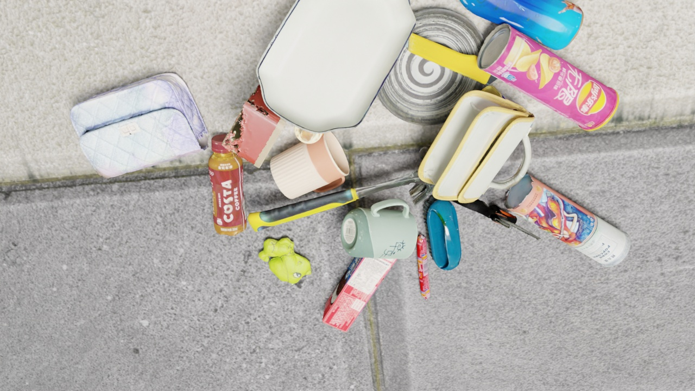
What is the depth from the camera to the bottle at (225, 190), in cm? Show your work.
Edge pixels: (223, 133), (229, 235)
Real size parallel to the image plane ~ 17.7 cm
Size in the image = sqrt((229 - 223)**2 + (235 - 133)**2) = 102 px
Focal length ~ 500 px
Distance = focal length * real size / size in the image = 500 * 17.7 / 102 = 86.8 cm
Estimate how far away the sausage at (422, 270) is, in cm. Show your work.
Edge pixels: (421, 234), (424, 298)
Real size parallel to the image plane ~ 12.2 cm
Size in the image = sqrt((424 - 421)**2 + (298 - 234)**2) = 64 px
Distance = focal length * real size / size in the image = 500 * 12.2 / 64 = 95.3 cm
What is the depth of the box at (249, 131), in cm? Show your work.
Edge pixels: (259, 85), (225, 147)
Real size parallel to the image plane ~ 10.5 cm
Size in the image = sqrt((259 - 225)**2 + (147 - 85)**2) = 71 px
Distance = focal length * real size / size in the image = 500 * 10.5 / 71 = 73.9 cm
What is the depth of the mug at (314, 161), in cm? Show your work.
Edge pixels: (274, 181), (343, 150)
Real size parallel to the image plane ~ 12.7 cm
Size in the image = sqrt((343 - 274)**2 + (181 - 150)**2) = 76 px
Distance = focal length * real size / size in the image = 500 * 12.7 / 76 = 83.6 cm
